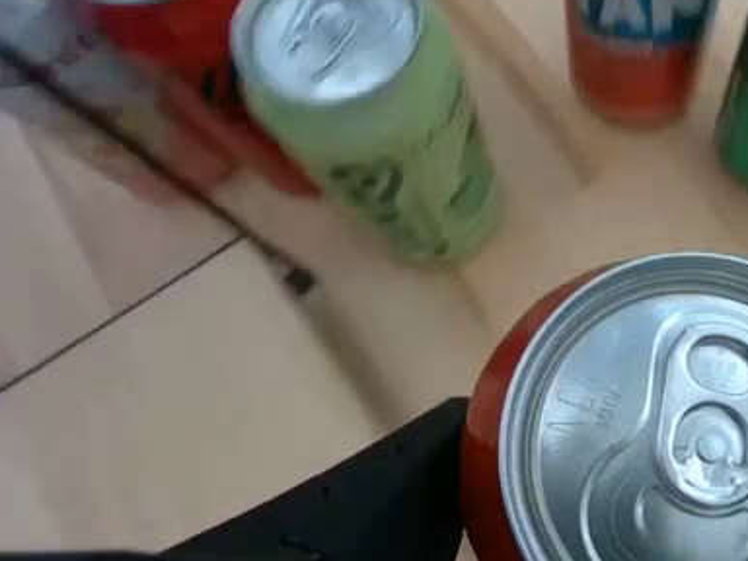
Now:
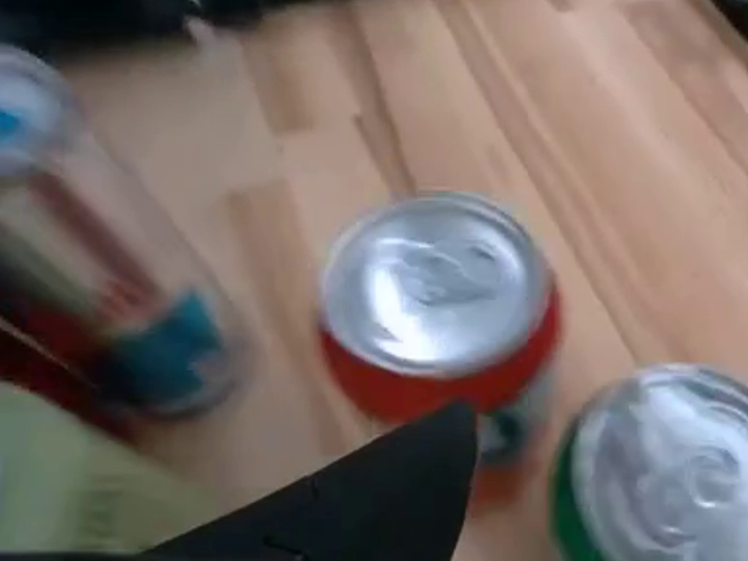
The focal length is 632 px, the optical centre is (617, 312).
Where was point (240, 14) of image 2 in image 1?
out of view
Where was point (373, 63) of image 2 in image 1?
out of view
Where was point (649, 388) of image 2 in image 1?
out of view
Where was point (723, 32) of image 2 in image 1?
out of view
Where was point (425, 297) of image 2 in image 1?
out of view
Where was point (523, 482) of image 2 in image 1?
[686, 105]
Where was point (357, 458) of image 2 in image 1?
on the gripper
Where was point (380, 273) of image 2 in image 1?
out of view
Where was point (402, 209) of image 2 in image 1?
out of view
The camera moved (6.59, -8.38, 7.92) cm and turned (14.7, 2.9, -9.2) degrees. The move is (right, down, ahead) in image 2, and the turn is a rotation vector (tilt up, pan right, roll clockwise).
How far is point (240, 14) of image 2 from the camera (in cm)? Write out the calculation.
Match in image 1: out of view, so can't triangulate
Depth by eye ≈ 36.1 cm
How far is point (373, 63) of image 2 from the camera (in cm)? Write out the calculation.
Match in image 1: out of view, so can't triangulate
Depth by eye ≈ 36.2 cm
